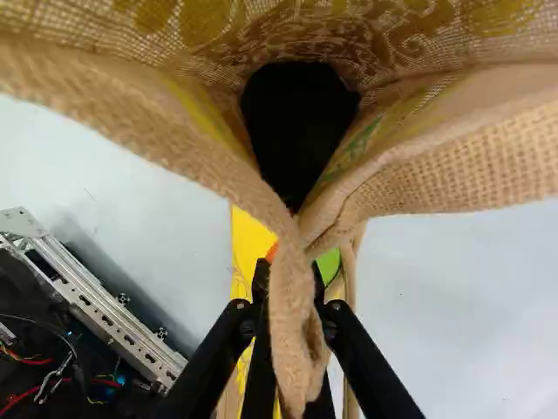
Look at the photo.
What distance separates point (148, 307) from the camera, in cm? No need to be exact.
43 centimeters
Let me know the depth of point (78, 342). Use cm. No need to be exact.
33 centimeters
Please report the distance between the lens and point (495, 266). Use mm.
370 millimeters
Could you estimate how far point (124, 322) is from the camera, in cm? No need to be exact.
36 centimeters
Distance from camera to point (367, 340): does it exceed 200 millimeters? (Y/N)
N
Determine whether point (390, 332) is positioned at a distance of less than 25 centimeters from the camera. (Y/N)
N
